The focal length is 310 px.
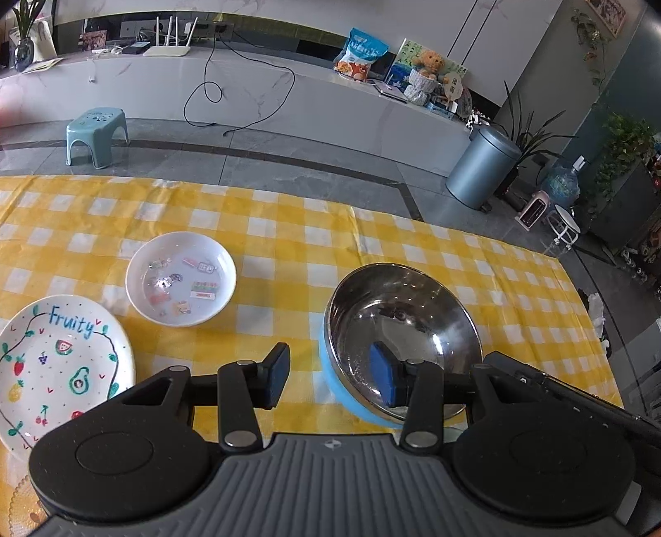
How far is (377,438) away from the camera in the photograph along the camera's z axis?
60 mm

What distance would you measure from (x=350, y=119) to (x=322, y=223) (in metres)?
1.091

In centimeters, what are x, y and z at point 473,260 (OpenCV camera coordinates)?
(20.3, -2.3, 40.9)

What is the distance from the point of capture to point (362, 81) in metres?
1.228

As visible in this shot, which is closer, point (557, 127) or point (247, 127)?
point (247, 127)

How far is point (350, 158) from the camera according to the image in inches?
51.28

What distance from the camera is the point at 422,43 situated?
1.146 meters

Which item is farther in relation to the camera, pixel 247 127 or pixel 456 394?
pixel 247 127

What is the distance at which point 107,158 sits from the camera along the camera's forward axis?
814 millimetres

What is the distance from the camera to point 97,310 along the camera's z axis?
0.188m

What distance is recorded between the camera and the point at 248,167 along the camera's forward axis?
1041mm

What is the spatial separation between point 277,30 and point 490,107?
4.084ft

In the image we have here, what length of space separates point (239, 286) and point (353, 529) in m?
0.241

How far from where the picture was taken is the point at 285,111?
1.164m

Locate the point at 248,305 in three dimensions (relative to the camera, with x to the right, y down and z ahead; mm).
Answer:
(-70, 25, 253)

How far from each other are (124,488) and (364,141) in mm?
1463

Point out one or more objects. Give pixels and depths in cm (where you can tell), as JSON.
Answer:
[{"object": "steel bowl", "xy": [405, 314]}, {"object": "worktop", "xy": [289, 231], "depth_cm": 32.1}]
